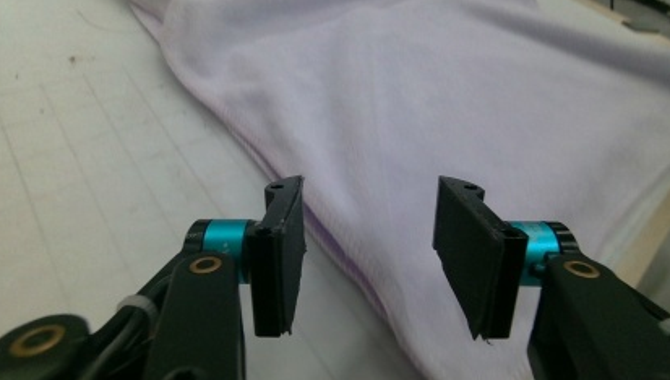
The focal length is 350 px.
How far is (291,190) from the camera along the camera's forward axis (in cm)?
9.6

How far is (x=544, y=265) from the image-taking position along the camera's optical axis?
0.248 ft

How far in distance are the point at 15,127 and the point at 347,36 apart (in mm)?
206

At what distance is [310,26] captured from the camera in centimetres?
26.3

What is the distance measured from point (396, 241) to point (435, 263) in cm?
1.9

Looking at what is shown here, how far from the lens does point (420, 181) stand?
185mm

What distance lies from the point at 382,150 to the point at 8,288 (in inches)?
6.53

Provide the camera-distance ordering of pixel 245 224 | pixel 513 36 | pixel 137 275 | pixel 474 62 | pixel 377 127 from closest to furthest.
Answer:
1. pixel 245 224
2. pixel 137 275
3. pixel 377 127
4. pixel 474 62
5. pixel 513 36

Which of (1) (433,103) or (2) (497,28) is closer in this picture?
(1) (433,103)

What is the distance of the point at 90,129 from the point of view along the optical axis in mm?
168

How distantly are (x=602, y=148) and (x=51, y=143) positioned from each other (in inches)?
12.49

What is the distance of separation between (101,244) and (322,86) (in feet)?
0.48

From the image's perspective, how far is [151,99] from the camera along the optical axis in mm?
187

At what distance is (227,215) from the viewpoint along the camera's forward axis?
0.15 meters

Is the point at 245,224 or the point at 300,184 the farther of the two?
the point at 300,184

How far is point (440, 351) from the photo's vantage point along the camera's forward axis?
5.10 inches

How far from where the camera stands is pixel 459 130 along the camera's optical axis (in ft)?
0.71

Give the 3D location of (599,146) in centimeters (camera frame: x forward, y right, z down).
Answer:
(23.3, 17.7, -2.9)

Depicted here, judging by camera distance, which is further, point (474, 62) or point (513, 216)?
point (474, 62)

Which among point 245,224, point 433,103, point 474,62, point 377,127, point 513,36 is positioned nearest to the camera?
point 245,224

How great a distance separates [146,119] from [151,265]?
83 millimetres

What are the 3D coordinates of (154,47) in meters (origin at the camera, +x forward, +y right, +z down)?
(0.215, -0.111, -0.087)

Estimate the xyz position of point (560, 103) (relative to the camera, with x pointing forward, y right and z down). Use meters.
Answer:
(0.259, 0.168, -0.065)
